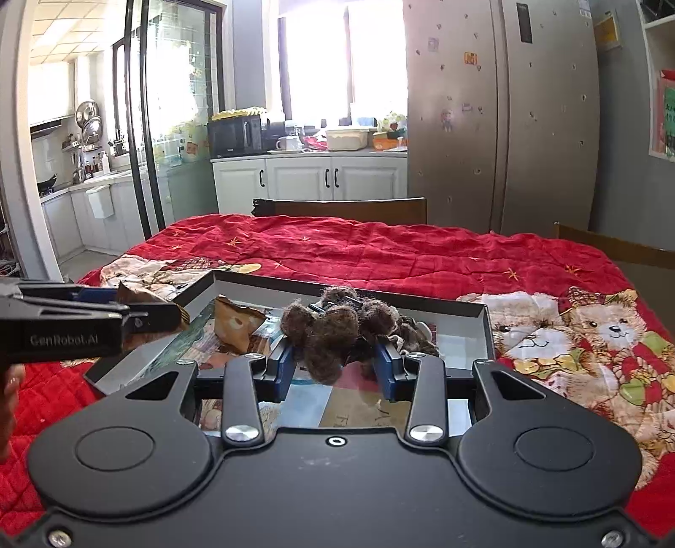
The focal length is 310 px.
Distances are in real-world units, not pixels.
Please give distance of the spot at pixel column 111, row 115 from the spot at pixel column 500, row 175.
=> 4038 mm
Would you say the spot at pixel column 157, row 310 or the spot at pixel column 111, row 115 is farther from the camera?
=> The spot at pixel column 111, row 115
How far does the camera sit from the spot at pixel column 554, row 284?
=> 366 mm
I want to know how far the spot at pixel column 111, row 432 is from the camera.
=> 45 mm
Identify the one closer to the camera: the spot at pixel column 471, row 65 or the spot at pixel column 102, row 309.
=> The spot at pixel column 102, row 309
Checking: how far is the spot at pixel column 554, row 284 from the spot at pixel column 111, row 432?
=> 479 mm
